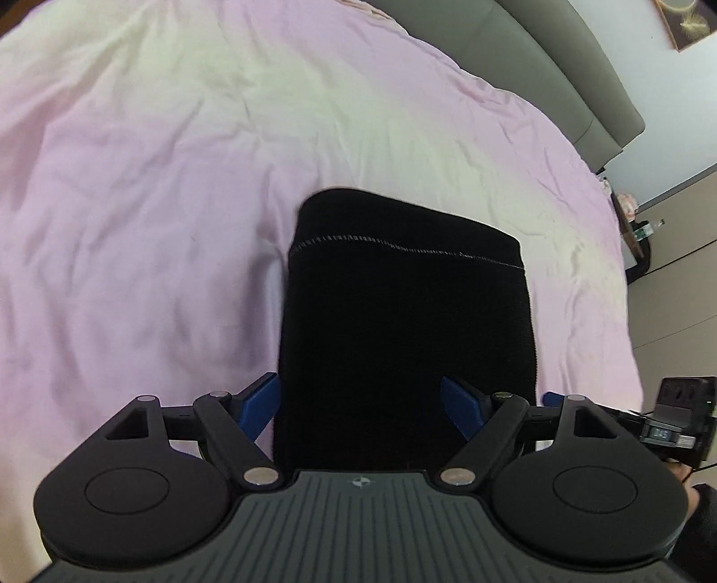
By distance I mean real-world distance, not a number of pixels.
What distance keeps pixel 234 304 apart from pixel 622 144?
69.22 inches

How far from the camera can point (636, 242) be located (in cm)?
153.7

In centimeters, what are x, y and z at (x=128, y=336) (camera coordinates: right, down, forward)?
(-13.5, 2.2, 16.2)

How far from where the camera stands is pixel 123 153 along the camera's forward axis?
0.185 metres

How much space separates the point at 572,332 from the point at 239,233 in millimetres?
618

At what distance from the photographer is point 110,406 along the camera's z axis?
0.140m

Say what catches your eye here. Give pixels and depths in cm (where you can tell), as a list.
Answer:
- pink duvet [157,180]: 20.1 cm
- grey headboard [551,58]: 80.3 cm
- folded black pants [403,323]

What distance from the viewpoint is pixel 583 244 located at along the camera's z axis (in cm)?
74.8

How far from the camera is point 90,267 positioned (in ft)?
0.512

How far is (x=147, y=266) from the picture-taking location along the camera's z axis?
0.183 meters

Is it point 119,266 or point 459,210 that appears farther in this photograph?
point 459,210

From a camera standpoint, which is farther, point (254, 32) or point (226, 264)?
point (254, 32)

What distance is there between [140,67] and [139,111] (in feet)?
0.201

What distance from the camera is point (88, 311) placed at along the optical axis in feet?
0.488

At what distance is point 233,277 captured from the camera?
0.717ft

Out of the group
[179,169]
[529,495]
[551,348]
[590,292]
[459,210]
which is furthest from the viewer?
[590,292]

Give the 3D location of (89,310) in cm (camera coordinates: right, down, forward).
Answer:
(-15.8, 0.7, 15.0)

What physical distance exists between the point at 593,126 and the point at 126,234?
5.130 ft
